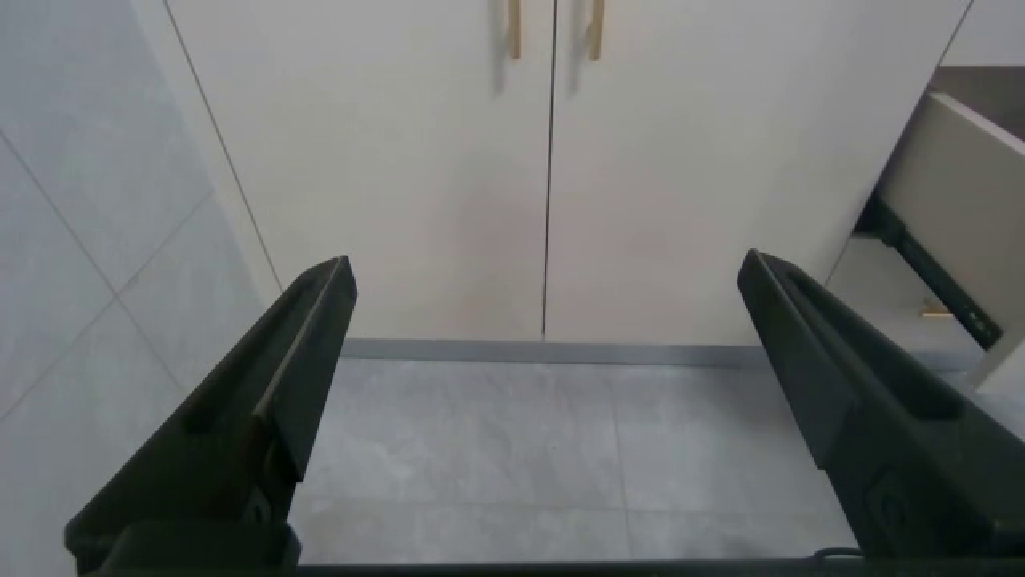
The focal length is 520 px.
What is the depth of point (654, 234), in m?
0.70
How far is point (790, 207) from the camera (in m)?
0.67
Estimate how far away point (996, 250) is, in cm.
50.2
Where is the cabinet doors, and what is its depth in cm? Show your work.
Pixel: (482, 177)
Endpoints: (236, 170), (546, 170)
Apparent size = 546 - 236 = 310 px
Physical size ≈ 39.2 cm
Depth = focal length · physical size / apparent size = 520 · 39.2 / 310 = 65.8 cm
